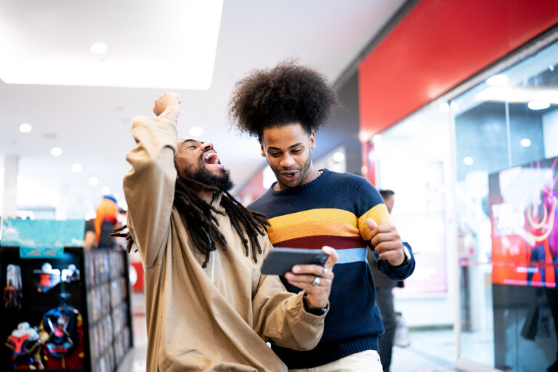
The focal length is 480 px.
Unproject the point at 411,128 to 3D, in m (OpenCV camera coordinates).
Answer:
(1.46, -0.63, 5.32)

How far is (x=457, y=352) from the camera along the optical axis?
4.43 metres

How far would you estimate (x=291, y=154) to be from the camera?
1.65 meters

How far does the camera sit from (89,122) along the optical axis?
9516mm

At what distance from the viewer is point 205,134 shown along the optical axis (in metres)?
11.2

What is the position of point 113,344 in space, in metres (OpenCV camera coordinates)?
(-1.45, 1.39, 4.25)

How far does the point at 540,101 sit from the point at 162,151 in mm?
2858

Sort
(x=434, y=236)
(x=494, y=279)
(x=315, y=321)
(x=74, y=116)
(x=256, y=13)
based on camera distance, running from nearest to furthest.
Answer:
(x=315, y=321)
(x=494, y=279)
(x=256, y=13)
(x=434, y=236)
(x=74, y=116)

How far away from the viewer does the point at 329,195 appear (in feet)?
5.59

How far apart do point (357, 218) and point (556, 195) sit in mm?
1975

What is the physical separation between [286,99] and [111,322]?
3.21 m

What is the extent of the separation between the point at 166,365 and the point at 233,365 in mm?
185

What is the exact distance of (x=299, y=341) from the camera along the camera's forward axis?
1396 millimetres

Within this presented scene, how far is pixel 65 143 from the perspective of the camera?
442 inches

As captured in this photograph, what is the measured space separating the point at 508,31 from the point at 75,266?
3.36m

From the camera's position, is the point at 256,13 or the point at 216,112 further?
the point at 216,112

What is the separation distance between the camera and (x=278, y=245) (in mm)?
1702

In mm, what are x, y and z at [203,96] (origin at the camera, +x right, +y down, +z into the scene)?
(-1293, -1530, 8336)

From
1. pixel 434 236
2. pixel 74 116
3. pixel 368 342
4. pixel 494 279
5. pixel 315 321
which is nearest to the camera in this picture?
pixel 315 321

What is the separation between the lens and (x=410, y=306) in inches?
261

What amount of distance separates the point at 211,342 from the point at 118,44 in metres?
6.21

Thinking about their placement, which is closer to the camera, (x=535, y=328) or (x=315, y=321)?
(x=315, y=321)
